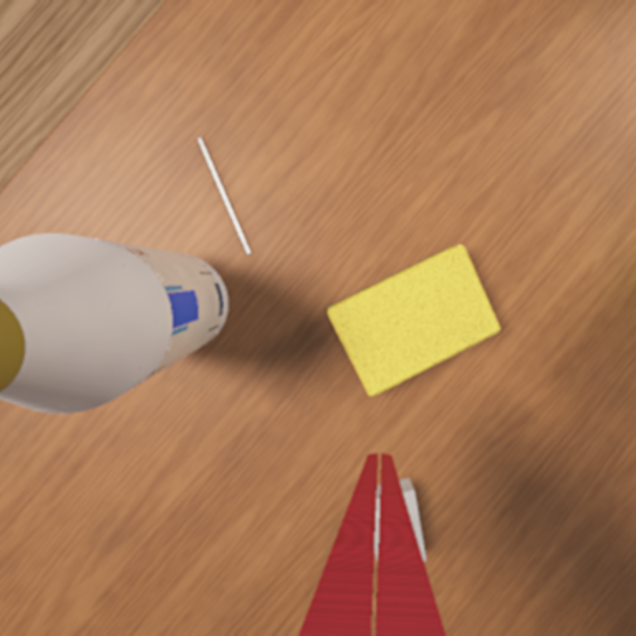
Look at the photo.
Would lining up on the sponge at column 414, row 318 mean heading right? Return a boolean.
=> true
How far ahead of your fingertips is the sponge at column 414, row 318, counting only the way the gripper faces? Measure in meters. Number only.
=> 0.13
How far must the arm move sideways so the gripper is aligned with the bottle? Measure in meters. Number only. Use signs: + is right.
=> -0.09
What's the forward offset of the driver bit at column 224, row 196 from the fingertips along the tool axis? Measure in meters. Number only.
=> 0.16
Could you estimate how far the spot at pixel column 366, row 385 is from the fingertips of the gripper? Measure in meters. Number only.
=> 0.12
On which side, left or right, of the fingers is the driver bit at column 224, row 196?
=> left
